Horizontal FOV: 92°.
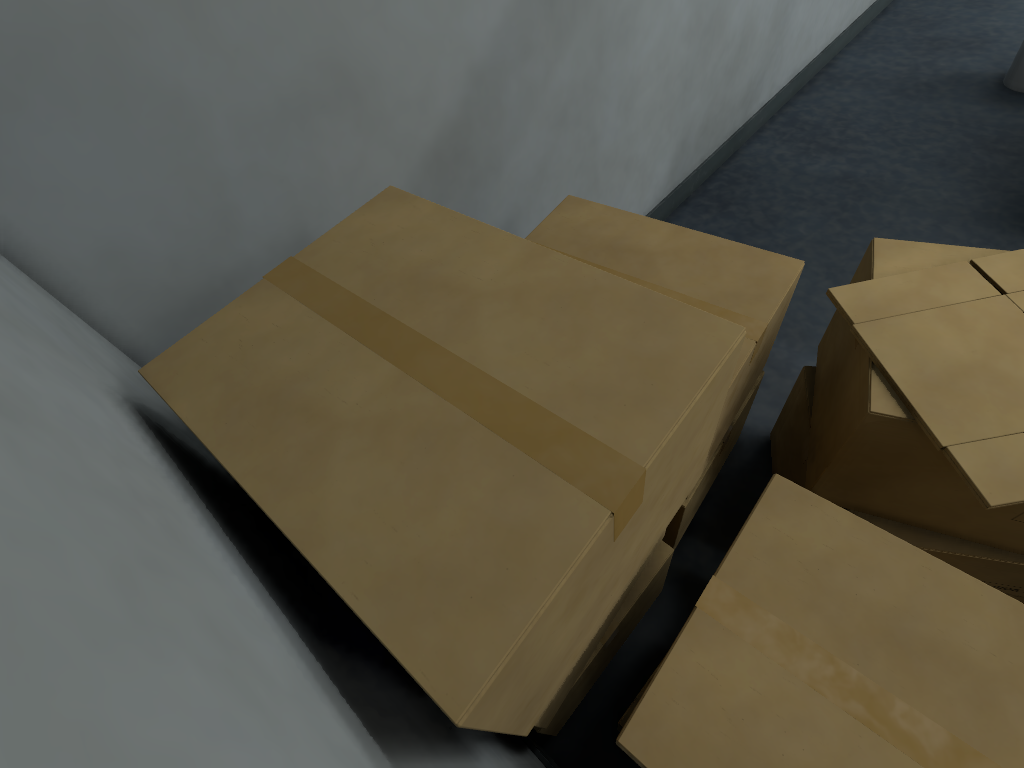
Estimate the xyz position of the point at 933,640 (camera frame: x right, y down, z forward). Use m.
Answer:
(0.495, 0.301, 0.585)

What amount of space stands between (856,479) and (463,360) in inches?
31.85

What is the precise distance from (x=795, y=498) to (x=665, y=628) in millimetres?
675

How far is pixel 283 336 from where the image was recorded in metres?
0.589

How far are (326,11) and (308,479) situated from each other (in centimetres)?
80.4

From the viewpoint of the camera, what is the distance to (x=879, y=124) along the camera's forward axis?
88.65 inches

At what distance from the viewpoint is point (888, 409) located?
760 millimetres

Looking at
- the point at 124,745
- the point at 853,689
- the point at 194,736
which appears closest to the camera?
the point at 124,745

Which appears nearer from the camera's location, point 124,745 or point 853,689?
point 124,745

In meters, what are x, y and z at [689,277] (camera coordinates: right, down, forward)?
(0.352, -0.211, 0.989)

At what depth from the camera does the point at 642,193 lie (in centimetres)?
189.1

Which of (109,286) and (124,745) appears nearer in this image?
(124,745)

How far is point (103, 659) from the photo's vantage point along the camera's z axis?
0.210 meters

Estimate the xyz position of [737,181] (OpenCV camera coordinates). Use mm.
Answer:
(987, -886, 2181)

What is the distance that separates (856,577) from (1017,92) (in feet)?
9.399

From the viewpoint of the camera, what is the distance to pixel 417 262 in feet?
2.064

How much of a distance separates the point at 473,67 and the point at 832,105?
219.0 cm

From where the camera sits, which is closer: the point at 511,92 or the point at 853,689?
the point at 853,689

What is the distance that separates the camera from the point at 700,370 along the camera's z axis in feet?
1.526

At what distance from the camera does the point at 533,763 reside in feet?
3.059

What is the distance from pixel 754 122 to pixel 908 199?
0.743m

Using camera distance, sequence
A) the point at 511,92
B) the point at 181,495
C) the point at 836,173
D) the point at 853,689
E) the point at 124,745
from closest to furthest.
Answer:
the point at 124,745
the point at 181,495
the point at 853,689
the point at 511,92
the point at 836,173

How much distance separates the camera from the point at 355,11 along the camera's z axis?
86.0 centimetres
